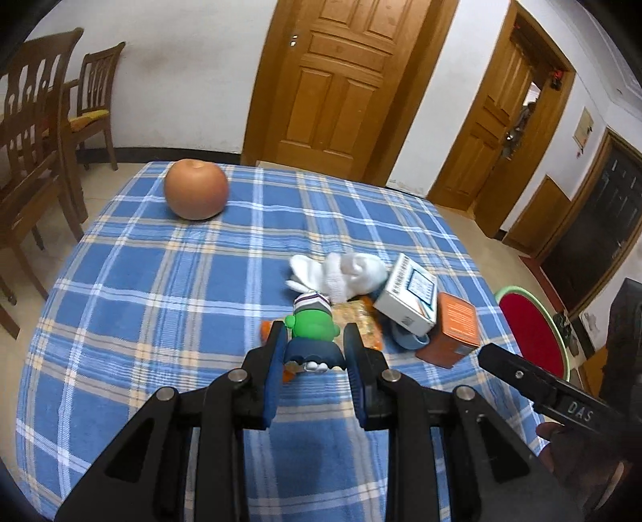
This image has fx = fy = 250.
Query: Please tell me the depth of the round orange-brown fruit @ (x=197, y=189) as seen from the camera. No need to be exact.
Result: Estimated at 22 cm.
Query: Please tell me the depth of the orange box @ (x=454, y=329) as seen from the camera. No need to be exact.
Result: Estimated at 18 cm.
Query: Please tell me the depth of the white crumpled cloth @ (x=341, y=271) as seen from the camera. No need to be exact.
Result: Estimated at 20 cm.
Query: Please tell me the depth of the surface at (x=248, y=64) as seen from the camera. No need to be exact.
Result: Estimated at 99 cm.
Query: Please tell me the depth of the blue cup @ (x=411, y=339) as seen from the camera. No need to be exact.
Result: Estimated at 18 cm.
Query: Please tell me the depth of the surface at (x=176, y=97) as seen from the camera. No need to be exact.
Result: Estimated at 105 cm.
